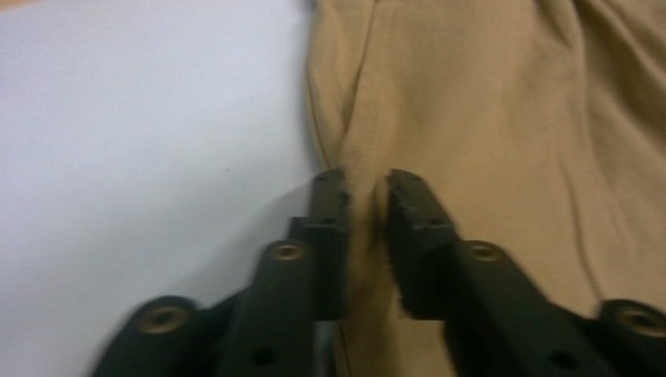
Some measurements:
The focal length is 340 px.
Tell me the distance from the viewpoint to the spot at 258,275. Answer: 6.4 cm
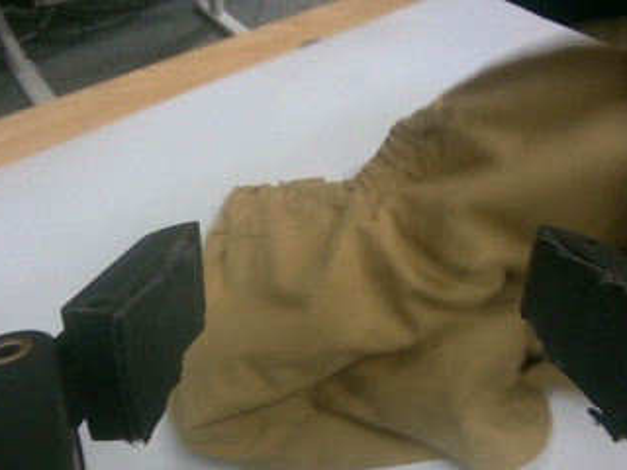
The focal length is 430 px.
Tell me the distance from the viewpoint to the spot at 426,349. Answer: 22.1 cm
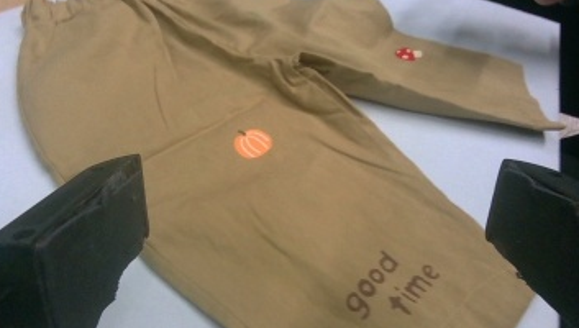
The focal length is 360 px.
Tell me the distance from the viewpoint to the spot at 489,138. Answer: 28.5 cm
